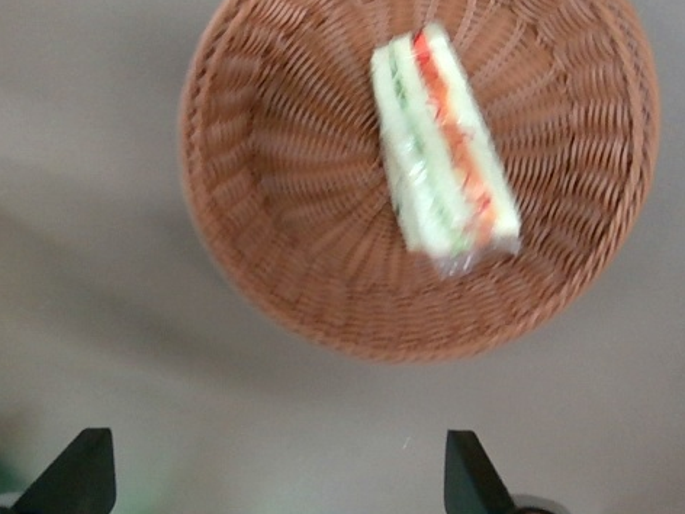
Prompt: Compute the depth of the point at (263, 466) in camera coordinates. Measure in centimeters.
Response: 55.4 centimeters

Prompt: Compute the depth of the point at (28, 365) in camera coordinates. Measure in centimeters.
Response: 52.4 centimeters

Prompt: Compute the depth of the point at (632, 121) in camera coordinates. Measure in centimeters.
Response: 33.5 centimeters

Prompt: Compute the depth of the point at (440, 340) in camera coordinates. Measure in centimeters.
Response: 41.3 centimeters

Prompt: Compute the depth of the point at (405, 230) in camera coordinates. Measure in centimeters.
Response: 33.4 centimeters

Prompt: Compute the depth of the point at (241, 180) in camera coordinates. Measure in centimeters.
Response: 39.9 centimeters

